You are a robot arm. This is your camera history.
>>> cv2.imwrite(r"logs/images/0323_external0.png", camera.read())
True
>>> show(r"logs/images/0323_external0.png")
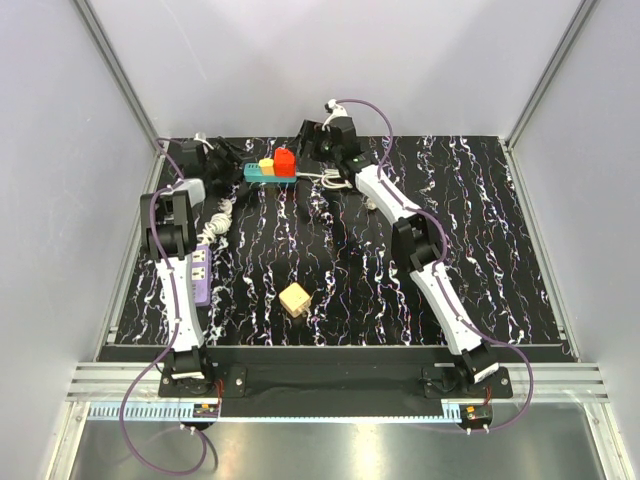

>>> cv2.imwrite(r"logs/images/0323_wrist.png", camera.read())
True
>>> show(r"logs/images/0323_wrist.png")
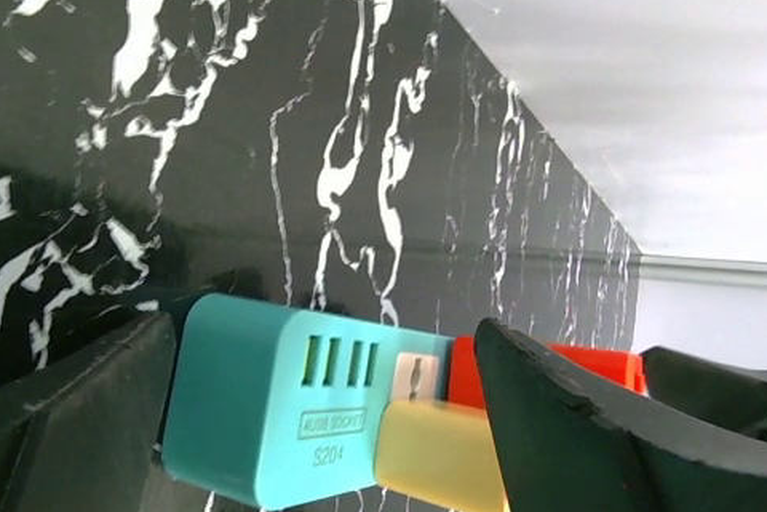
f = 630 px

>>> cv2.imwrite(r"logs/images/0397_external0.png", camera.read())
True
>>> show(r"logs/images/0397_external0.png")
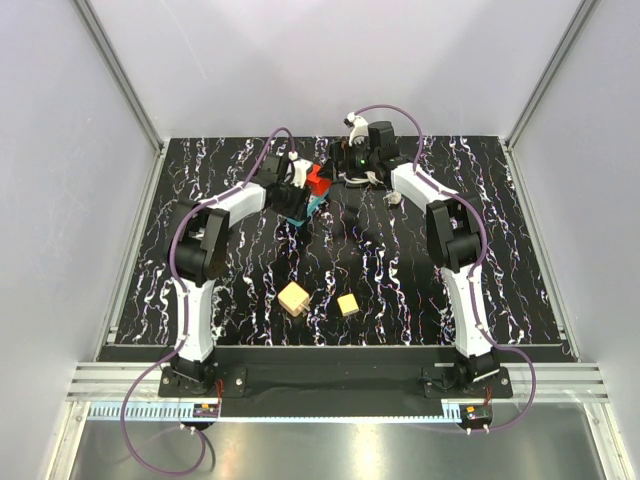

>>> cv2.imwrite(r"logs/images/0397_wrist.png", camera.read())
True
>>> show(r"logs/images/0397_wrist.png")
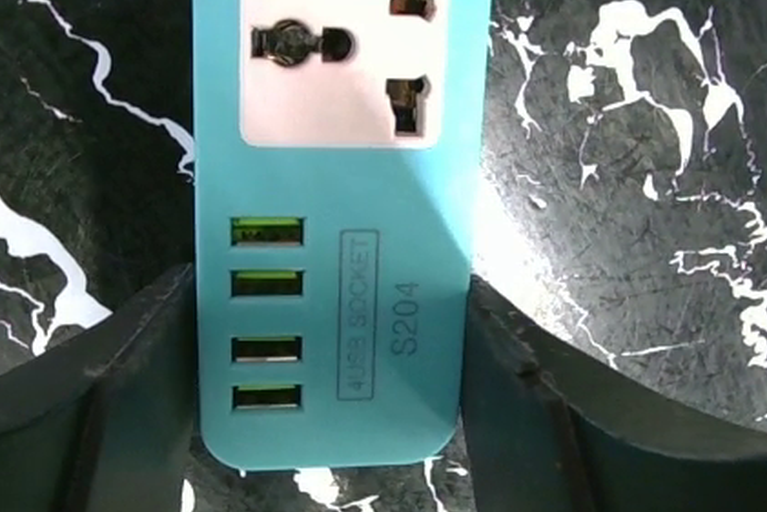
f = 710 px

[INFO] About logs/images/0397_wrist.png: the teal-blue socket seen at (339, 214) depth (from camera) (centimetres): 12.2
